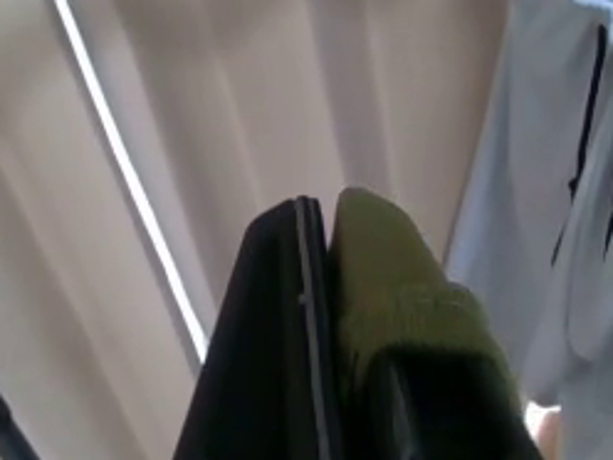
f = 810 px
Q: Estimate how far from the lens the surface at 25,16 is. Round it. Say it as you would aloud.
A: sixty-two centimetres
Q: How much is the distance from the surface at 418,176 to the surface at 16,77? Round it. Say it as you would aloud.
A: forty-two centimetres
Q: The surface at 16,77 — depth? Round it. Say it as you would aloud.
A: sixty-five centimetres
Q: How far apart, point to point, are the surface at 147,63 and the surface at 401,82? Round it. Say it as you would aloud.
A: twenty-four centimetres
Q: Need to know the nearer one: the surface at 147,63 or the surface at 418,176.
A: the surface at 147,63
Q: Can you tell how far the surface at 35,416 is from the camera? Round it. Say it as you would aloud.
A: ninety-one centimetres
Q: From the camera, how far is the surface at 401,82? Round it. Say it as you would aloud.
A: seventy-eight centimetres
